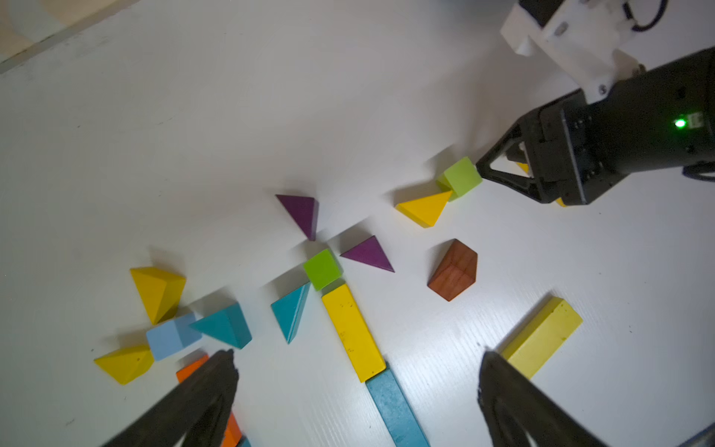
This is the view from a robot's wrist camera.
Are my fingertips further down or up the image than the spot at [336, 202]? In the image, the fingertips appear further down.
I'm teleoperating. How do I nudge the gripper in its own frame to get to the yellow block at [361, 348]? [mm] The TCP reaches the yellow block at [361, 348] after a tool-frame translation of 5 mm to the right, 133 mm down and 109 mm forward.
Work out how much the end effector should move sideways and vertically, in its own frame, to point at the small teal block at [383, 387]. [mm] The gripper should go 27 mm to the right and 163 mm down.
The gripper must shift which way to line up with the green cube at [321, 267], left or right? The answer is left.
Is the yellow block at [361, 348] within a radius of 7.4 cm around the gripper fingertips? No
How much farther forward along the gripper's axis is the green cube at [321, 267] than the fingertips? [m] Roughly 0.137 m.
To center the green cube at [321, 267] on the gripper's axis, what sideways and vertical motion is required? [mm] The sideways and vertical offset from the gripper's axis to the green cube at [321, 267] is 34 mm to the left and 59 mm down.
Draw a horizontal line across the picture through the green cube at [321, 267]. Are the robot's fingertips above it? No.
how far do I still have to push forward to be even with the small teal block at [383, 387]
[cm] 9.1 cm from the fingertips.
